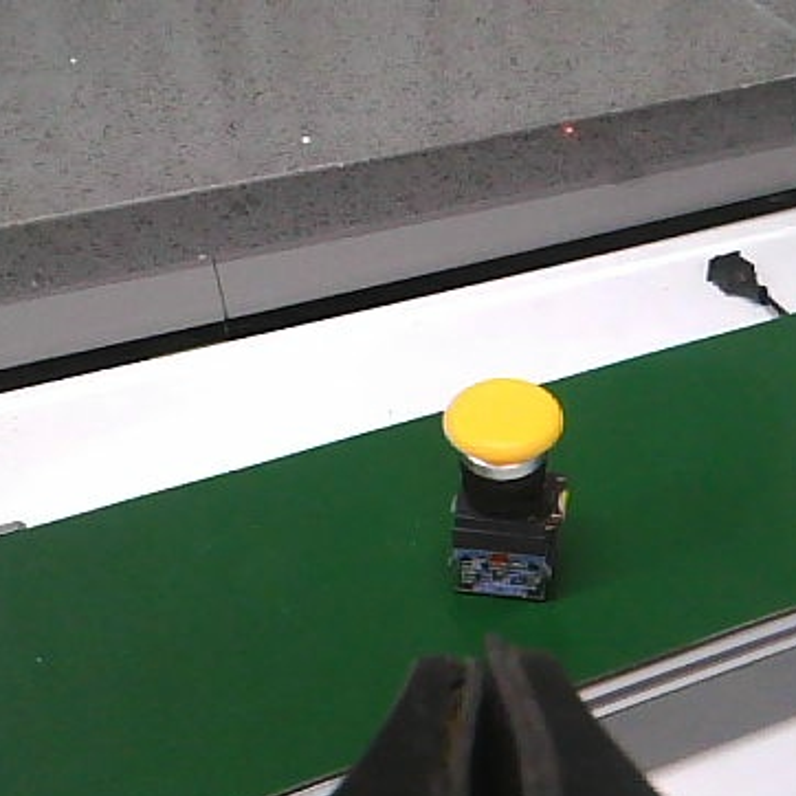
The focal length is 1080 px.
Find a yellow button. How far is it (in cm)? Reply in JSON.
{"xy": [502, 423], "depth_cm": 33.1}
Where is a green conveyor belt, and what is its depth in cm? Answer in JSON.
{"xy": [42, 698], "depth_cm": 36.0}
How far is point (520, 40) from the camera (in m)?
0.664
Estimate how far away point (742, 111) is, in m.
0.623
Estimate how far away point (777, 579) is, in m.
0.385
